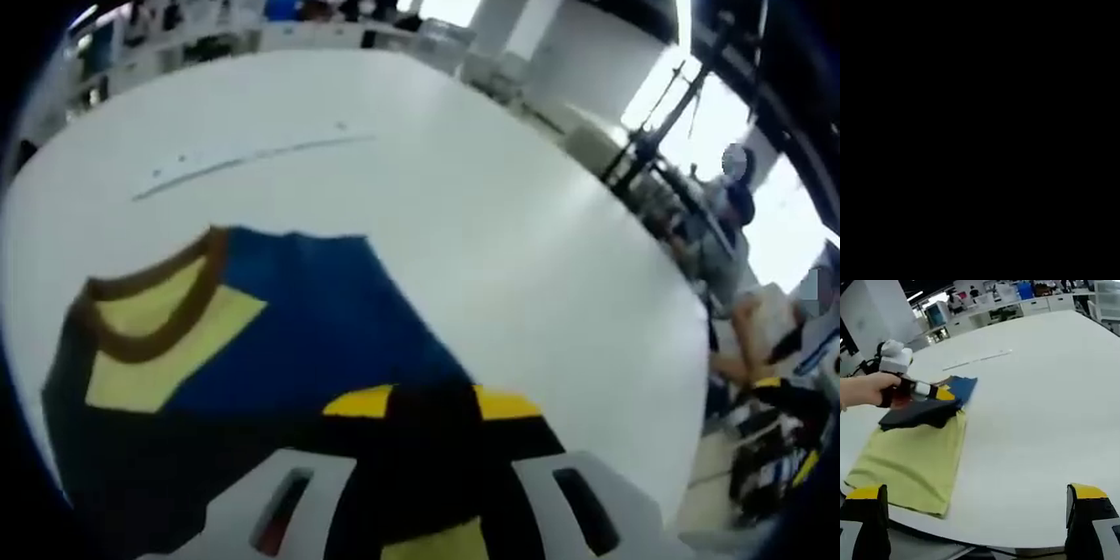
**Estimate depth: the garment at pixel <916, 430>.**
0.404 metres or so.

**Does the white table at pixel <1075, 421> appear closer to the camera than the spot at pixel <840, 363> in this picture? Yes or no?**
yes

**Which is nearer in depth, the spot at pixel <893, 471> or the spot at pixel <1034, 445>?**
The spot at pixel <1034, 445> is closer.

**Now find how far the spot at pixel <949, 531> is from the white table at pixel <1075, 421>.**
I get 0.267 metres.

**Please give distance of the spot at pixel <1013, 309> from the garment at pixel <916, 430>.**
The distance is about 4.696 metres.

